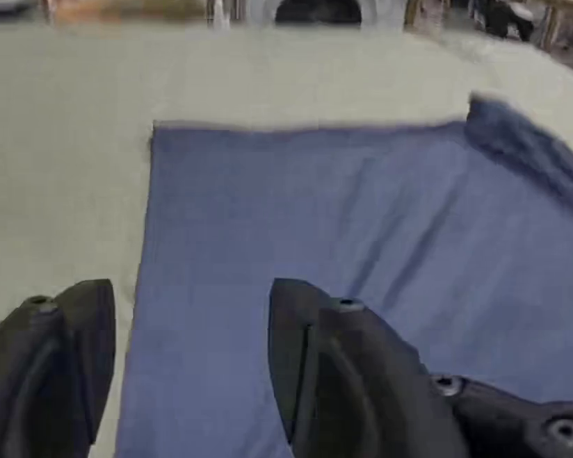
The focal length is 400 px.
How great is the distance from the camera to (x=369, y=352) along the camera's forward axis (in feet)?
0.29

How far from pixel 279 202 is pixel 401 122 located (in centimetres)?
27.7

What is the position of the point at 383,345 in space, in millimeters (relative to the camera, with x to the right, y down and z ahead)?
(23, 27, 91)

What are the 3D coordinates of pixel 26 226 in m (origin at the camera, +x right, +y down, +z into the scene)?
(-0.240, 0.010, 0.321)

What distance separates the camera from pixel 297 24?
135.7cm

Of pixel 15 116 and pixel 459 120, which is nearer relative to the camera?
pixel 15 116

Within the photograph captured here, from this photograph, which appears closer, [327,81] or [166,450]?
[166,450]

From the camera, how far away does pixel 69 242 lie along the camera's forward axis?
32.2 centimetres

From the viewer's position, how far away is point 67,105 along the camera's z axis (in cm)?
48.9

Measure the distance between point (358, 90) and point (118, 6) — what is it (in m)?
1.40

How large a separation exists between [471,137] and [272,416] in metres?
0.47

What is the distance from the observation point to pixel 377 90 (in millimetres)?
667

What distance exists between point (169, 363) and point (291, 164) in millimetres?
269

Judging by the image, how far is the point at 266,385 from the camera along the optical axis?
27.3cm

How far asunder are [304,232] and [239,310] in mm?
107

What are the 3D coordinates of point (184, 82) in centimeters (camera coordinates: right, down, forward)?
(-16.4, -23.8, 59.9)

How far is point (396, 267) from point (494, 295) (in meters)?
0.10

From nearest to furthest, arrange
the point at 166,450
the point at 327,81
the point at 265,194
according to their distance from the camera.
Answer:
the point at 166,450, the point at 265,194, the point at 327,81

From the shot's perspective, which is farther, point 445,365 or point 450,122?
point 450,122

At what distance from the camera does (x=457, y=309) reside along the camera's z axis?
337mm

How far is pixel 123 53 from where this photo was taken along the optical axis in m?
0.68

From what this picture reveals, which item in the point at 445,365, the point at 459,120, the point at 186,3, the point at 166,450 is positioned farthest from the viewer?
the point at 186,3

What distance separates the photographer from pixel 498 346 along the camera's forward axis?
0.32 metres
